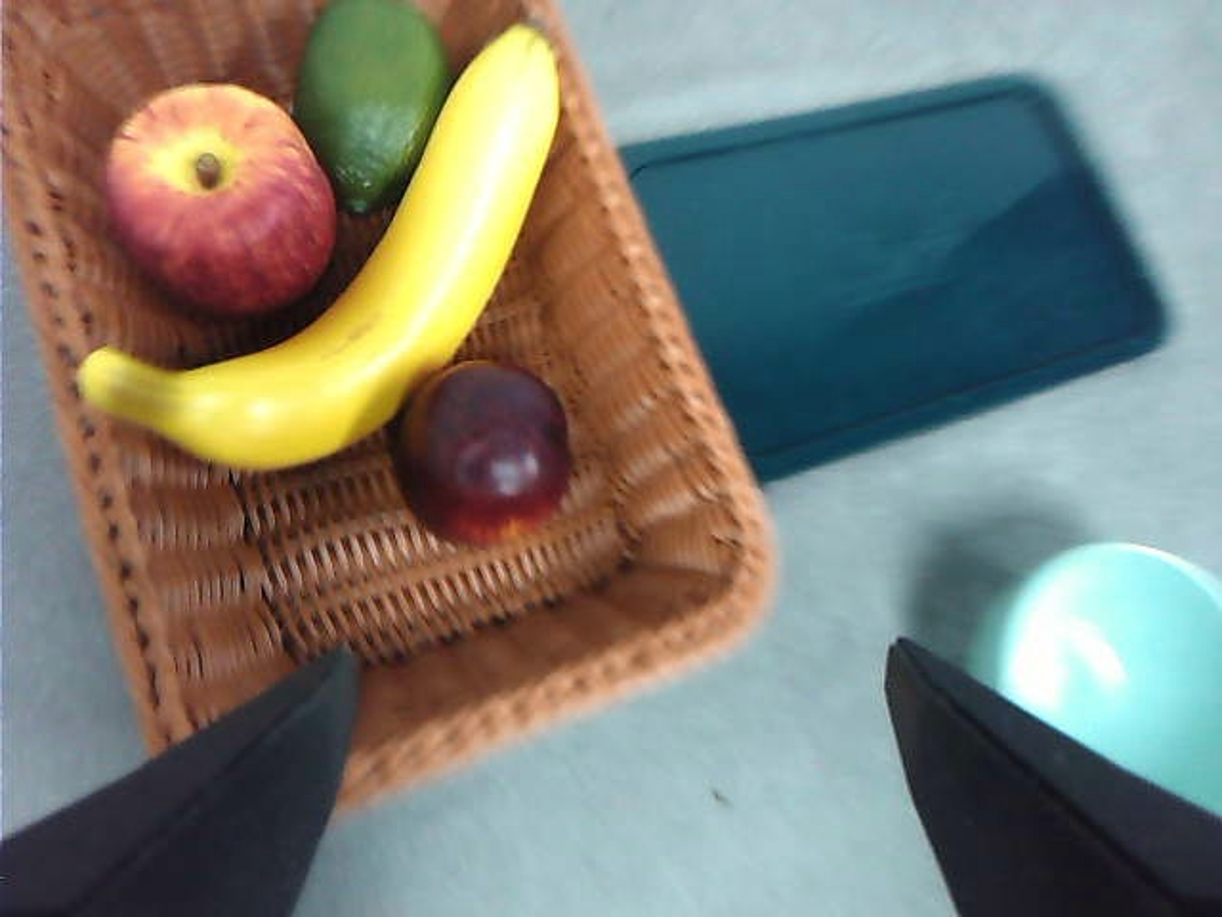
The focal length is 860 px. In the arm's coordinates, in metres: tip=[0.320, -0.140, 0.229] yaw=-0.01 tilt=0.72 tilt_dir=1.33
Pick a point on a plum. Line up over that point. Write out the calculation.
Plum: at (484, 453)
Where the gripper would land: (534, 719)
Gap right in the image: about -0.019 m
Gap up in the image: about 0.080 m
Image right, in the arm's axes = (cos(yaw), sin(yaw)) = (cos(-0.01), sin(-0.01)) = (1.000, -0.010)
Image up, in the arm's axes = (-sin(yaw), cos(yaw)) = (0.010, 1.000)
Move = gap right * image right + gap up * image up = -0.019 * (1.000, -0.010) + 0.080 * (0.010, 1.000) = (-0.018, 0.080) m
New position = tip + move = (0.320, -0.140) + (-0.018, 0.080) = (0.302, -0.060) m
Length of the move = sqrt((-0.018)^2 + 0.080^2) = 0.082 m
Lined up to begin with (within 0.02 m)? 0.082 >= 0.02, so no
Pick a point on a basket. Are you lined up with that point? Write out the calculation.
Basket: at (650, 554)
Where the gripper would land: (534, 719)
Gap right in the image: about 0.045 m
Gap up in the image: about 0.061 m
Image right, in the arm's axes = (cos(yaw), sin(yaw)) = (cos(-0.01), sin(-0.01)) = (1.000, -0.010)
Image up, in the arm's axes = (-sin(yaw), cos(yaw)) = (0.010, 1.000)
Move = gap right * image right + gap up * image up = 0.045 * (1.000, -0.010) + 0.061 * (0.010, 1.000) = (0.046, 0.061) m
New position = tip + move = (0.320, -0.140) + (0.046, 0.061) = (0.366, -0.079) m
Length of the move = sqrt(0.046^2 + 0.061^2) = 0.076 m
Lined up (within 0.02 m)? 0.076 >= 0.02, so no
